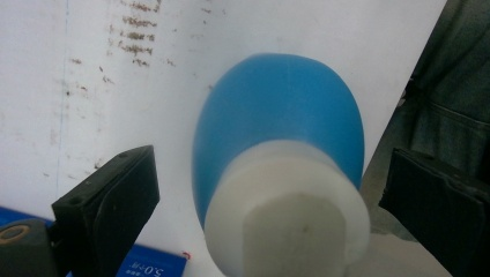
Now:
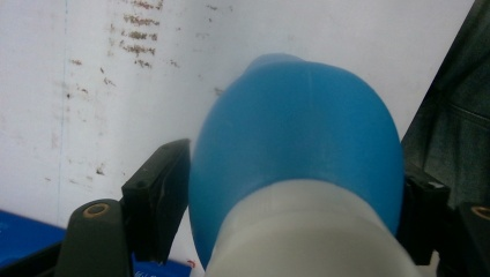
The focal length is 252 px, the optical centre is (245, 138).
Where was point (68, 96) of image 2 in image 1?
[68, 94]
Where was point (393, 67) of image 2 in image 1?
[373, 66]
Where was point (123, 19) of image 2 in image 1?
[122, 20]
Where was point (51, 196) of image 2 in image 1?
[49, 192]
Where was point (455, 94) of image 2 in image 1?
[435, 93]
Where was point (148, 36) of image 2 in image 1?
[146, 37]
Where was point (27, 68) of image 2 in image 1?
[27, 67]
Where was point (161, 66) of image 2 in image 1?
[158, 65]
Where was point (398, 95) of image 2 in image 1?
[378, 92]
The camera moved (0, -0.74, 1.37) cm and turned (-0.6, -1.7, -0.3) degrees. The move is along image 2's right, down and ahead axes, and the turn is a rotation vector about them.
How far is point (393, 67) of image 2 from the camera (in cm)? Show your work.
Same point in image 1: (373, 66)
Lens distortion: small
Without the rotation = (373, 66) rotated by (0.6, 1.7, 0.3) degrees = (383, 63)
Shift in x = 383 - 393 = -10 px
Pixels from centre = 383 - 245 = 138 px
Depth = (focal length * move right - pixels from centre * move ahead) / shift = (252 * 0 - 138 * 1.37) / (-10) = (0 - 189.06) / (-10) = -189.06 / (-10) = 18.9 cm
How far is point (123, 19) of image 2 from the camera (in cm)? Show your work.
Same point in image 1: (122, 20)
Lens distortion: small
Without the rotation = (122, 20) rotated by (0.6, 1.7, 0.3) degrees = (131, 18)
Shift in x = 131 - 123 = 8 px, too small to triangulate
Estimated depth: about 20.1 cm
